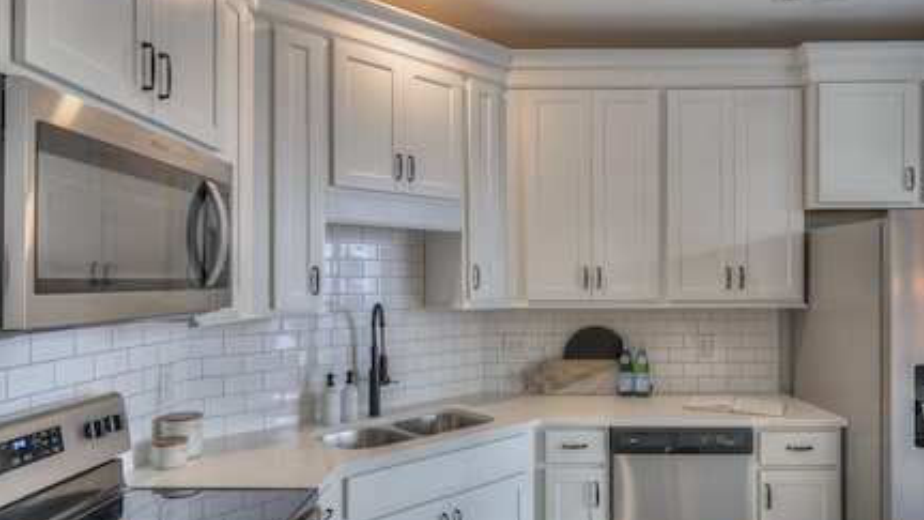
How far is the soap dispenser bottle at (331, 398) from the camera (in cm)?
277.5
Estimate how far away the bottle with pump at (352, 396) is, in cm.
282.0
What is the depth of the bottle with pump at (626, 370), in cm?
350.6
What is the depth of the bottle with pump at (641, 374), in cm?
350.0
